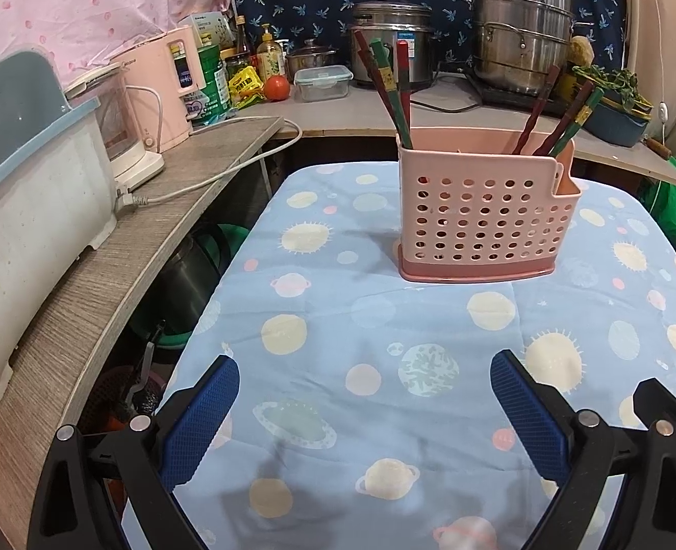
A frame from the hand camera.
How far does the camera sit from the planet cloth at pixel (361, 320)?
11.7 inches
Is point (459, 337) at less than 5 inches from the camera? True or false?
false
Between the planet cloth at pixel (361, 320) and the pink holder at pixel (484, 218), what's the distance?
5.9 inches
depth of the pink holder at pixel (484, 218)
10.1 inches
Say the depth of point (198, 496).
7.5 inches
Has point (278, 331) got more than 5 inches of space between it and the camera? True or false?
true
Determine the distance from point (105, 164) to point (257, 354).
12.3 inches
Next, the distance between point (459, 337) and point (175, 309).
18.9 inches
